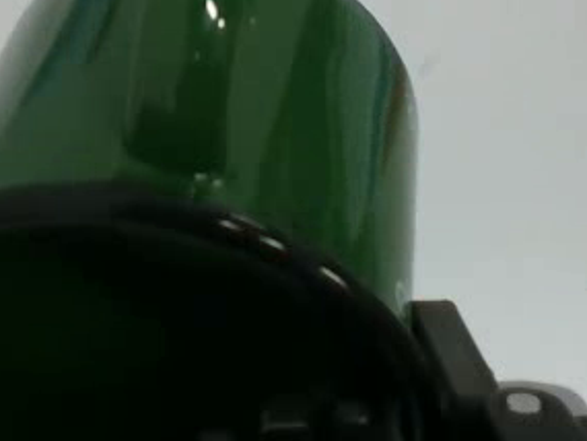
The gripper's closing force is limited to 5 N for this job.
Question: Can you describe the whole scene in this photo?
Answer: A glossy green object with a rounded edge fills much of the upper left, against a plain pale grey background. In front of it, a large dark curved shape with a shiny rim covers the lower left, and dark parts that look like gripper hardware sit at the lower right.

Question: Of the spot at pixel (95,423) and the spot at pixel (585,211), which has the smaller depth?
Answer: spot at pixel (95,423)

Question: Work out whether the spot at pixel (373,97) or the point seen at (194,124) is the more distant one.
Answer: spot at pixel (373,97)

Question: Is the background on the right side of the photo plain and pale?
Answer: Yes, it's plain pale grey.

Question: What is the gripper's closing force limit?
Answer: 5 N

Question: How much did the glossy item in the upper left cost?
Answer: The photo can't show what it cost, so I can't tell.

